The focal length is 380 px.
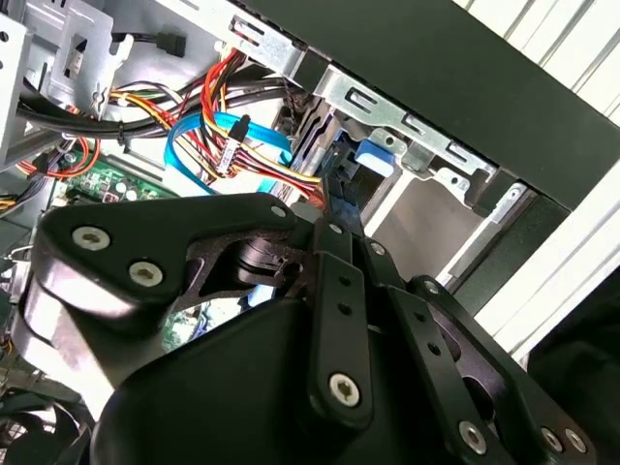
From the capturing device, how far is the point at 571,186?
0.156 m

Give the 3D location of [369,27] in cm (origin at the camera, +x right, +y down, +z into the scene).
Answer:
(2.0, -6.8, 12.7)

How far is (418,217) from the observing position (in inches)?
10.40

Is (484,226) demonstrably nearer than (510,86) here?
No

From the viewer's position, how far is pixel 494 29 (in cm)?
28.7

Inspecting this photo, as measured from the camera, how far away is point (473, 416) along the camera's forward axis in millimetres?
72

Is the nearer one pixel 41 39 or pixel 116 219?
pixel 116 219

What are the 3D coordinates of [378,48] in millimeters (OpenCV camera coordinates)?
(24, -62, 130)

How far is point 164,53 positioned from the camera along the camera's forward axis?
276mm

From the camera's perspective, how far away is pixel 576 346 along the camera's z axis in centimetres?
43.3

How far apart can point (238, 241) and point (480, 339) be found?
7.2 cm

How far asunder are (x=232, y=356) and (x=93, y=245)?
3.3 cm

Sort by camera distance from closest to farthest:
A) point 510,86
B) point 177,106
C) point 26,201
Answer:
point 510,86, point 177,106, point 26,201

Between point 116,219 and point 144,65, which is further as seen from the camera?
point 144,65

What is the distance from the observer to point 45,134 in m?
0.252

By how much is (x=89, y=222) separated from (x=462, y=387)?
3.23 inches

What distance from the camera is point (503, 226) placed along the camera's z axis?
0.551ft

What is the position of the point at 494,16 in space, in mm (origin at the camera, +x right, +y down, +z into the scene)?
(139, -160, 283)

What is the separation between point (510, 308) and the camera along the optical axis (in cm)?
41.1

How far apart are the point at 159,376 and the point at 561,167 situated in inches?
6.41

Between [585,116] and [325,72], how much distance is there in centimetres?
10.0

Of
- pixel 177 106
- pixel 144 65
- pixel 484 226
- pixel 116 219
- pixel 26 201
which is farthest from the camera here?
pixel 26 201

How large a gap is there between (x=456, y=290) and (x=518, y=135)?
0.240 ft
